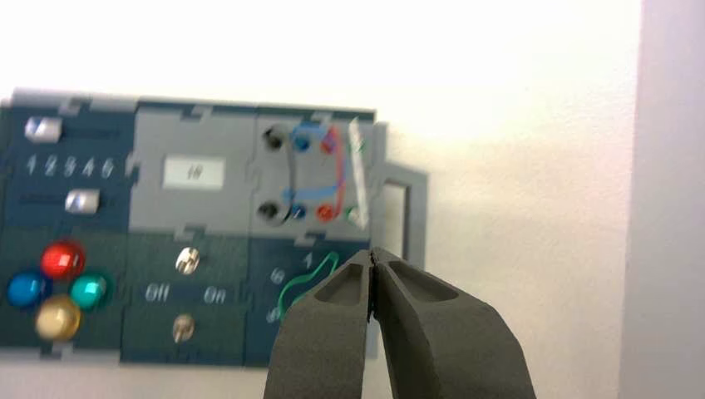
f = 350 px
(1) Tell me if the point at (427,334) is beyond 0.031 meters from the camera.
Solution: yes
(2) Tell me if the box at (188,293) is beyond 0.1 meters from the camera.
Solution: yes
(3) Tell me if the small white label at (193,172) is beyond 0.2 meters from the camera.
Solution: yes
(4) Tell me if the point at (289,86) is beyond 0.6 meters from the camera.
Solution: no
